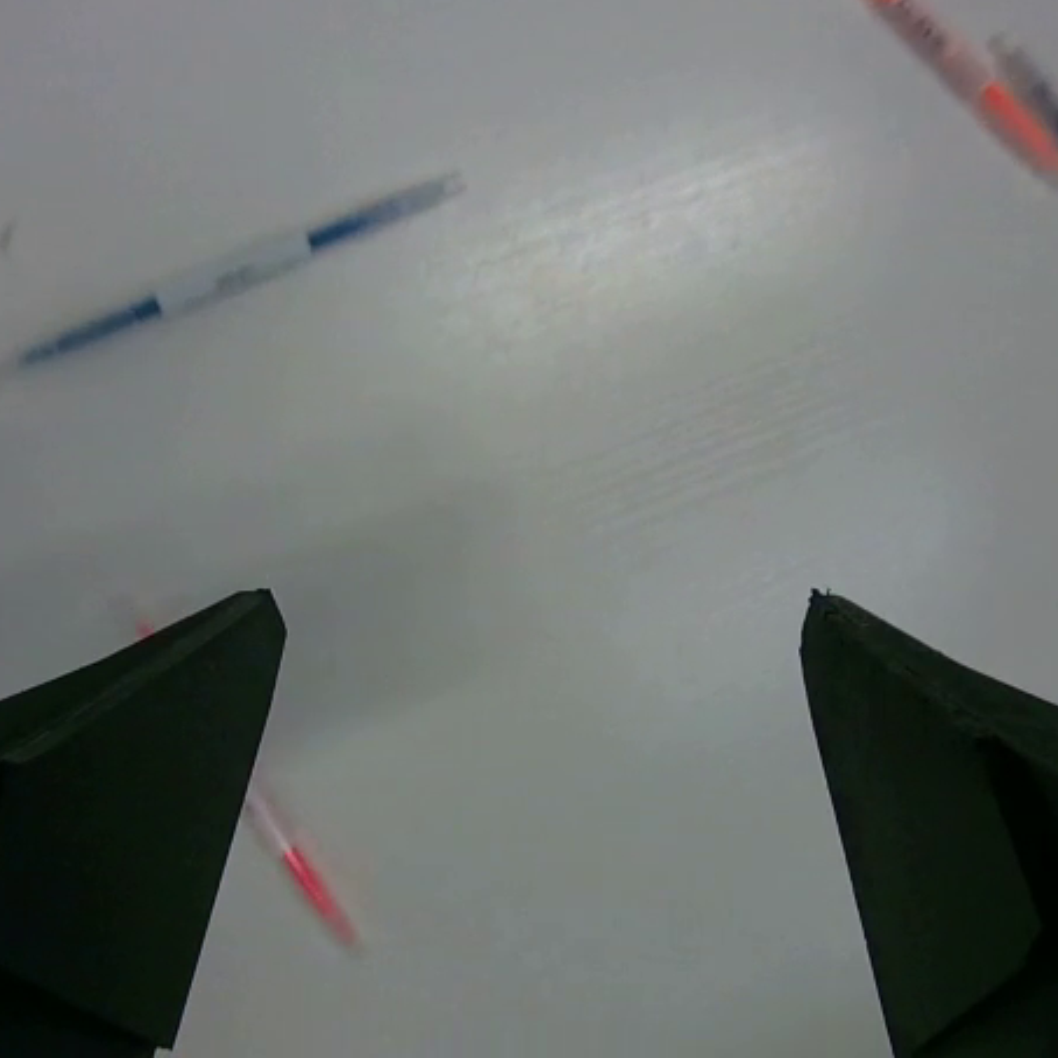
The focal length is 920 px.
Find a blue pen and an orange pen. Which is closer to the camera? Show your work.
Blue pen: at (204, 286), depth ~ 28.4 cm
Orange pen: at (935, 43), depth ~ 32.7 cm
Compare the depths: 28.4 < 32.7
Closer: blue pen
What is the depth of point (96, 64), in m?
0.268
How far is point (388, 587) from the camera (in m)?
0.315
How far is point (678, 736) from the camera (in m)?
0.351
